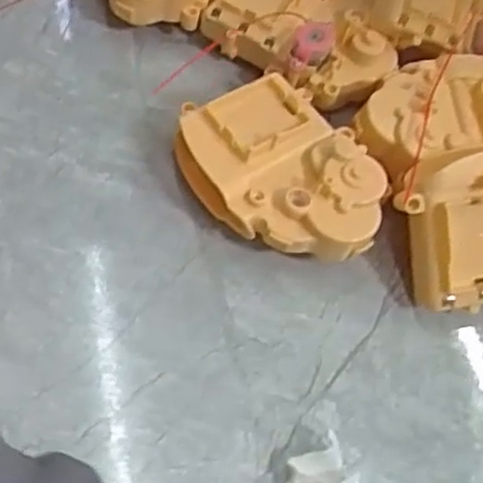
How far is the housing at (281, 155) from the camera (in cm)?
33.3
